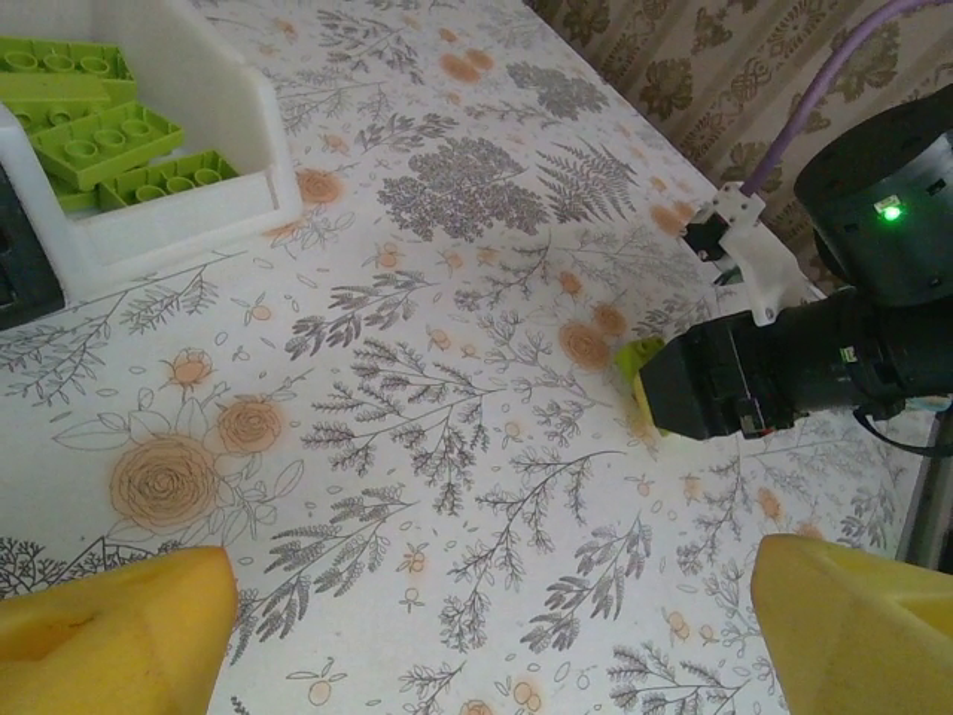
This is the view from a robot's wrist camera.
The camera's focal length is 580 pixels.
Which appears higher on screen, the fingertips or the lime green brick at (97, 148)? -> the lime green brick at (97, 148)
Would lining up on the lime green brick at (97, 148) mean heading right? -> no
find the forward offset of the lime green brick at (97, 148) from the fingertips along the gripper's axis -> 8.8 inches
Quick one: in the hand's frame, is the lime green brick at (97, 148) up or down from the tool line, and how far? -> up 1.7 inches
